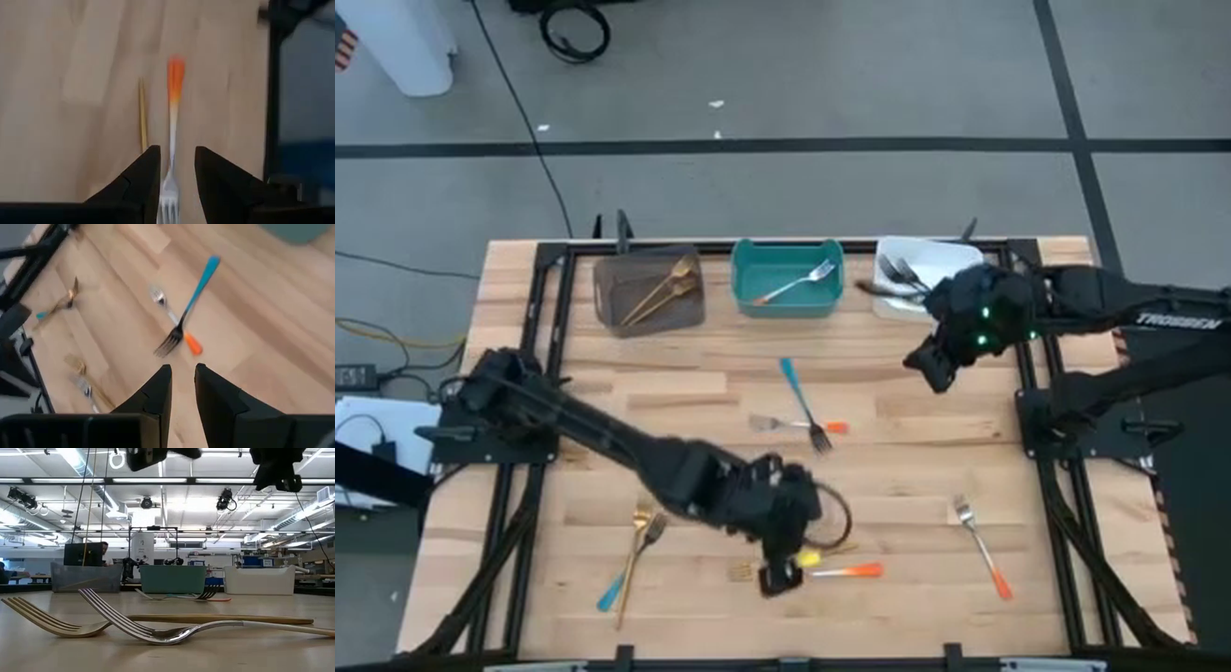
**is the gold utensil at (142,115) more right than the gripper fingers
Reply YES or NO.**
NO

**State the distance between the gripper fingertips and the orange handle at (172,123). Say it as you would aloud.**
seventeen centimetres

**What is the depth gap between the gripper fingertips and the gold utensil at (142,115), along the approach direction only? Say it as you would aloud.**
sixteen centimetres

